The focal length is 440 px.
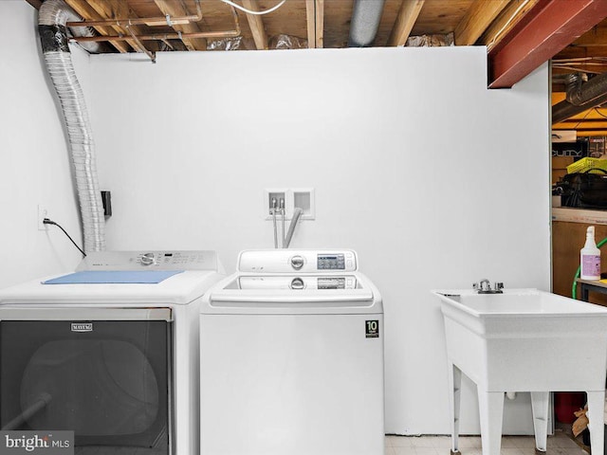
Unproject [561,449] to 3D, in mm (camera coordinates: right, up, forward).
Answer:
(1415, -1222, 2410)

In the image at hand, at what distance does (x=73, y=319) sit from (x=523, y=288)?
2322 mm

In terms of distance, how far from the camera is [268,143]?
2.63m

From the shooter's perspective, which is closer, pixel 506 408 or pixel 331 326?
pixel 331 326

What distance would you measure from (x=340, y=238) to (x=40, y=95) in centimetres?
177

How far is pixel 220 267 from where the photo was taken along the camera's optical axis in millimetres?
2365

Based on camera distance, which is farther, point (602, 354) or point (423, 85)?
point (423, 85)

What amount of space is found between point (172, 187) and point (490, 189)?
1895 mm

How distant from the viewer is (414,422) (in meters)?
2.57

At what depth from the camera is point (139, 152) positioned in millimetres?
2652

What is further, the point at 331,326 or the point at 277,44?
the point at 277,44

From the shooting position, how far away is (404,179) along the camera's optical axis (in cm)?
260

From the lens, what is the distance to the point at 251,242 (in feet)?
8.67

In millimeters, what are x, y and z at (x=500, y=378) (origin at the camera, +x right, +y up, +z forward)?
(874, -672, 1947)

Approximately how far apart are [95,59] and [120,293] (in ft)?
5.38

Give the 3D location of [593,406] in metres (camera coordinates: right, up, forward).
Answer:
(1.29, -0.80, 1.95)

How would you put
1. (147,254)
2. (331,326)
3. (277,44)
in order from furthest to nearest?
(277,44)
(147,254)
(331,326)

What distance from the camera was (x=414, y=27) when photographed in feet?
9.11

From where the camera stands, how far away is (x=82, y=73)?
257cm

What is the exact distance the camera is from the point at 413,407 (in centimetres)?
257

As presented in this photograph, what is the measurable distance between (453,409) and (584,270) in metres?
1.07

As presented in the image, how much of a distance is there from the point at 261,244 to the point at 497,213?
1.41 metres

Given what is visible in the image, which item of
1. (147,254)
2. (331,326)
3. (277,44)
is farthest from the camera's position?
(277,44)
